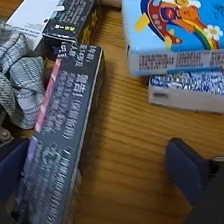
| the long black box at pixel (65, 117) camera distance (inches) | 6.1 |
| straight-line distance the surface at (213, 148) to the small black box at pixel (71, 16) (inches) | 4.7 |
| the small black box at pixel (71, 16) depth value (inches) | 7.6 |
| farther object (the surface at (112, 132) | the surface at (39, 147)) | surface at (112, 132) |
| the surface at (213, 148) depth from viewpoint (inches) | 6.8 |
| distance camera to the surface at (211, 72) (inches) | 6.8 |
| Euclidean distance the long black box at pixel (65, 117) to the surface at (125, 186) (inches) | 1.8 |
| estimated depth of the surface at (165, 139) (inches) | 7.0 |
